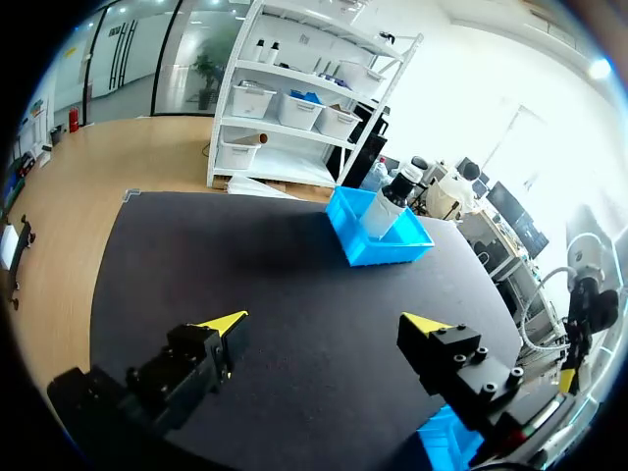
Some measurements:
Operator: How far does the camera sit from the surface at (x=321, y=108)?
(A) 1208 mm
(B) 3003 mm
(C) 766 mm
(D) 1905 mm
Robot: A
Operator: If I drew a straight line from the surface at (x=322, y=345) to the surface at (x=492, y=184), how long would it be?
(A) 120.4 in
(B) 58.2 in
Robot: A
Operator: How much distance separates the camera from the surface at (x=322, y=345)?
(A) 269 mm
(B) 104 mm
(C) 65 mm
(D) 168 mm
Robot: A
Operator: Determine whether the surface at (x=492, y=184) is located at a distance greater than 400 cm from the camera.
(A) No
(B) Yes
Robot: A
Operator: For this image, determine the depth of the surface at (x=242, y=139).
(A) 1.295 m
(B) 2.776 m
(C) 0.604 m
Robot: A
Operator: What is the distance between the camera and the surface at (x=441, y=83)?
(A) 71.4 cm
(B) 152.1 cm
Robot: B
